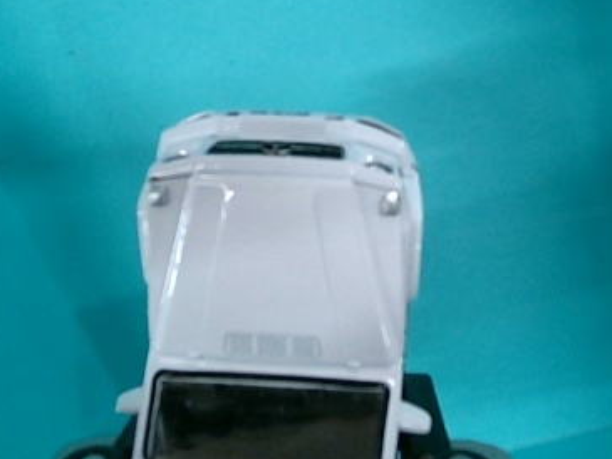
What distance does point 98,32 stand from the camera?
202 millimetres

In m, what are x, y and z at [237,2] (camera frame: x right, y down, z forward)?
(-0.021, -0.070, 0.196)

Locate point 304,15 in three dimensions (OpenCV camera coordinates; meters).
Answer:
(-0.001, -0.066, 0.197)

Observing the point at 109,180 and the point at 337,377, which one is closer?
the point at 337,377

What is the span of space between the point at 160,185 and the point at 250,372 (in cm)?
3.5

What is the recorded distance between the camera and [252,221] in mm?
109

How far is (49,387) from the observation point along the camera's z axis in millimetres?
227

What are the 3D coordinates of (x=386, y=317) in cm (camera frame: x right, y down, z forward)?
(1.4, 1.5, 11.2)

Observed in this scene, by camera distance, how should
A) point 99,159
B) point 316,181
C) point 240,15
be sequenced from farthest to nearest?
point 99,159
point 240,15
point 316,181

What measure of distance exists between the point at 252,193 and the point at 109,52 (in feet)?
0.397

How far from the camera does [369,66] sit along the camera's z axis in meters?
0.203

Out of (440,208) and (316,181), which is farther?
(440,208)

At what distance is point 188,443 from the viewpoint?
0.368 ft

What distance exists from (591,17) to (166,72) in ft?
0.444

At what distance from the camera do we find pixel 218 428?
0.113 m

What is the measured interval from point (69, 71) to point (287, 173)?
0.131 metres

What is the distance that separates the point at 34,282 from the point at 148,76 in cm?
8.2

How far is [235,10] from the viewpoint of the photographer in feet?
0.647

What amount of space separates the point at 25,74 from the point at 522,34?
0.159 metres

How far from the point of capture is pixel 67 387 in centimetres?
23.5

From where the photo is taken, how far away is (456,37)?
0.198 metres

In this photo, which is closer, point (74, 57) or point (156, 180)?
point (156, 180)

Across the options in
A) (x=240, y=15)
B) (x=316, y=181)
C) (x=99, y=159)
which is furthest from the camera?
(x=99, y=159)
